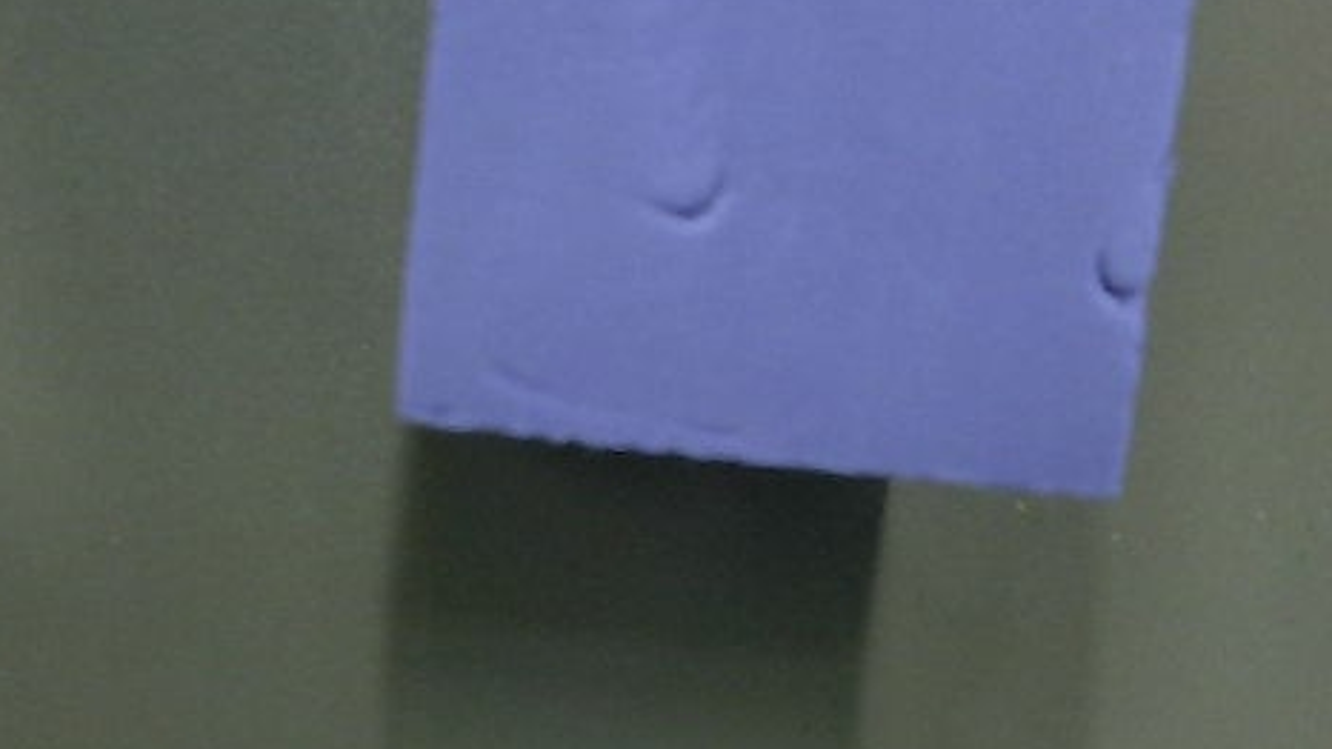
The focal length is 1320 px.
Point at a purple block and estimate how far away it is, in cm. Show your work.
Location: (796, 158)
Edges: (428, 101), (1170, 173)
Size in pixels = √((1170 - 428)² + (173 - 101)²) = 745 px
Actual size ≈ 6.0 cm
Distance from the camera = focal length × actual size / size in pixels = 1320 × 6.0 / 745 = 10.6 cm
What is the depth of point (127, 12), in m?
0.153
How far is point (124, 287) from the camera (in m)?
0.157
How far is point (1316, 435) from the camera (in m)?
0.176
